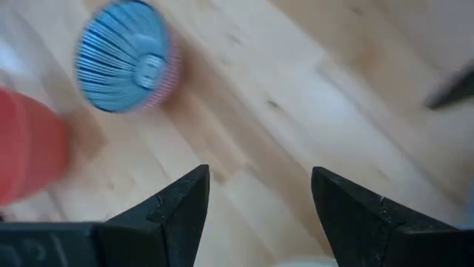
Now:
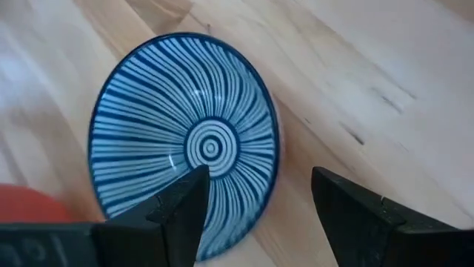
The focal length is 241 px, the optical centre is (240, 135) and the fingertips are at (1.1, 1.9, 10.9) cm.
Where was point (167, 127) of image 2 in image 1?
[121, 58]
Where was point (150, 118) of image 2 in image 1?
[112, 51]
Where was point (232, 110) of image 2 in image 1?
[160, 49]
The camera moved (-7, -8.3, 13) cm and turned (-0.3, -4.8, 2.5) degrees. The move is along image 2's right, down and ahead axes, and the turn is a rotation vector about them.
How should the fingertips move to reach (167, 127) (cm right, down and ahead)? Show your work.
Same point in image 1: (121, 58)
Lens distortion: small
With the camera's turn undone = (121, 58) rotated by (0.3, 4.8, -2.5) degrees = (142, 64)
Parallax in y = 64 - 127 = -63 px
Pixels from centre = 64 - 135 = -71 px
Depth = (focal length · move down - pixels from centre · move ahead) / parallax = (241 · (-8.3) - (-71) · 13) / (-63) = (-2000.3 - (-923)) / (-63) = -1077.3 / (-63) = 17.1 cm
Right of the camera = (x - centre x) · depth / focal length = (167 - 240) · 17.1 / 241 = -5.2 cm
Down from the camera = (y - centre y) · depth / focal length = (127 - 135) · 17.1 / 241 = -0.6 cm
From the fingertips = (right, down, depth) - fingertips = (-5.2, -0.6, 17.1) - (1.1, 1.9, 10.9) = (-6.3, -2.5, 6.2) cm
Between the fingers? no
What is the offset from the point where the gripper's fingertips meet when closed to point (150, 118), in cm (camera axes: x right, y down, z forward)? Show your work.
Same point in image 1: (112, 51)
Lens distortion: small
With the camera's turn undone = (112, 51) rotated by (0.3, 4.8, -2.5) degrees = (133, 58)
Parallax in y = 58 - 118 = -60 px
Pixels from centre = 58 - 135 = -77 px
Depth = (focal length · move down - pixels from centre · move ahead) / parallax = (241 · (-8.3) - (-77) · 13) / (-60) = (-2000.3 - (-1001)) / (-60) = -999.3 / (-60) = 16.7 cm
Right of the camera = (x - centre x) · depth / focal length = (150 - 240) · 16.7 / 241 = -6.2 cm
Down from the camera = (y - centre y) · depth / focal length = (118 - 135) · 16.7 / 241 = -1.2 cm
From the fingertips = (right, down, depth) - fingertips = (-6.2, -1.2, 16.7) - (1.1, 1.9, 10.9) = (-7.3, -3.1, 5.8) cm
Between the fingers? no
